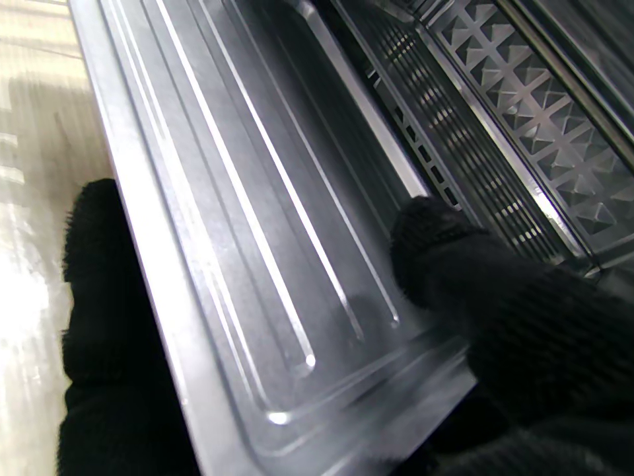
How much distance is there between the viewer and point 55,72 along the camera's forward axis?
0.180 m

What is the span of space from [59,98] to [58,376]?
12.9 cm

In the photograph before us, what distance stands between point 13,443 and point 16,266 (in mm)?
59

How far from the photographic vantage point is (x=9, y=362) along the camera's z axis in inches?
4.61

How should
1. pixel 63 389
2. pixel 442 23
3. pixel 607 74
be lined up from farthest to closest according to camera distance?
1. pixel 442 23
2. pixel 607 74
3. pixel 63 389

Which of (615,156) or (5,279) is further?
(615,156)

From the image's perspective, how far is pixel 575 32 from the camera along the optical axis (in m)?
0.200

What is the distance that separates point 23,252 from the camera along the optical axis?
13.5 cm

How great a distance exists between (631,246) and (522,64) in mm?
132

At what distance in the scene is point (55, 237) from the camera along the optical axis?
143 millimetres

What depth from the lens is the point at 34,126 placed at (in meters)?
0.160

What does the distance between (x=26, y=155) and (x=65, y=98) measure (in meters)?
0.040

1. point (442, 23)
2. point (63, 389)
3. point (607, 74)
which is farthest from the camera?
point (442, 23)

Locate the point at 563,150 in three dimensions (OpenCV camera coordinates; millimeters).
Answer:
(154, -55, 221)

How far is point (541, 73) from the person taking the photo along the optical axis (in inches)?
8.86

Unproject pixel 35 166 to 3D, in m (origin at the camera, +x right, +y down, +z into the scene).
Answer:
(-0.117, -0.030, 0.152)

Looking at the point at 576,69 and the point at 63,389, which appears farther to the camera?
the point at 576,69

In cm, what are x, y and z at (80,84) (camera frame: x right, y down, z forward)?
(-12.0, -7.8, 18.5)

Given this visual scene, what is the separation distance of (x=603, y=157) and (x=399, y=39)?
0.170 m

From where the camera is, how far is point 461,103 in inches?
10.36

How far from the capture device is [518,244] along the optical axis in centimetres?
24.0

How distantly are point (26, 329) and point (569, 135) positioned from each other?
287 millimetres

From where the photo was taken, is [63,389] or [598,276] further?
[598,276]
